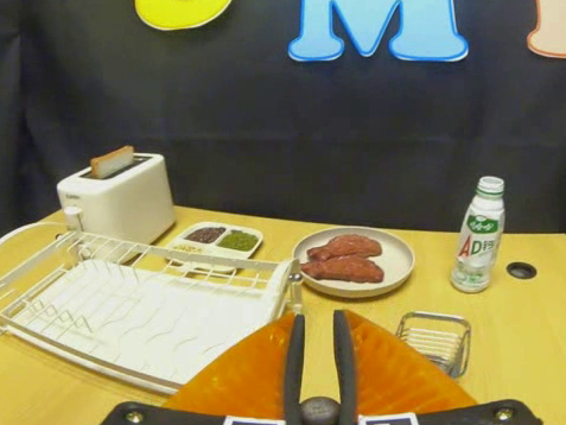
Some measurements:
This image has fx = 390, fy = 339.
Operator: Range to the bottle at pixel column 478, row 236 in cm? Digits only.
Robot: 48.8
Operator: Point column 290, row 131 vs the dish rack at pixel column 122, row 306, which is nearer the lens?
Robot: dish rack at pixel column 122, row 306
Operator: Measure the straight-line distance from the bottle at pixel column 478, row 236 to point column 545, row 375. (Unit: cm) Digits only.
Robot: 24.2
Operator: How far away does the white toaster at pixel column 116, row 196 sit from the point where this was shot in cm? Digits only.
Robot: 60.7
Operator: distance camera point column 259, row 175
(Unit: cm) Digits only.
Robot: 82.4
